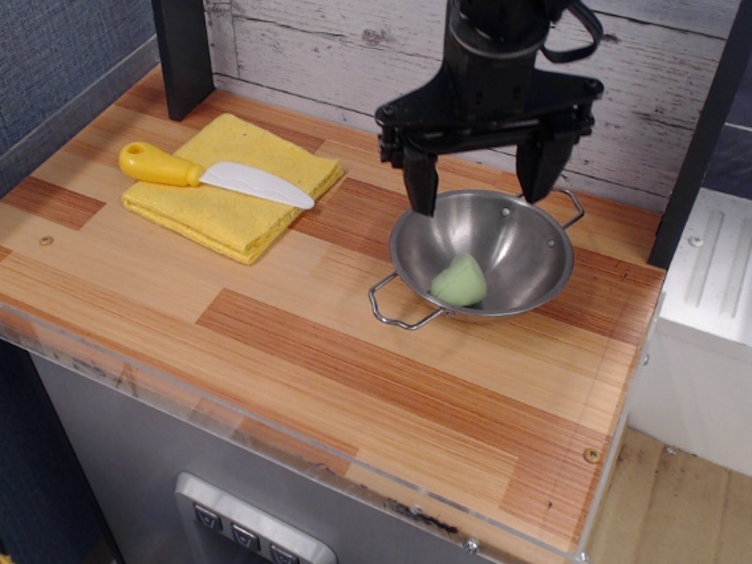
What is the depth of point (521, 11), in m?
0.303
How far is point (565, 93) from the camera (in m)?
0.362
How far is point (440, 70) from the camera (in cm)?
37.5
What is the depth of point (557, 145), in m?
0.372
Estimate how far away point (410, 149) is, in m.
0.368
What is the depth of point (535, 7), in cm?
30.9
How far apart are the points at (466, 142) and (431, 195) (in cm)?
3.2
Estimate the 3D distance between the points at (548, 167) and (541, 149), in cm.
1.1
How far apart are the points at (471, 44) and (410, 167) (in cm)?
7.2
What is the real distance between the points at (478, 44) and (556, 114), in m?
0.072
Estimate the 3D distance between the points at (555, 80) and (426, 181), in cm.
7.4
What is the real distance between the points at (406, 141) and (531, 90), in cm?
6.0
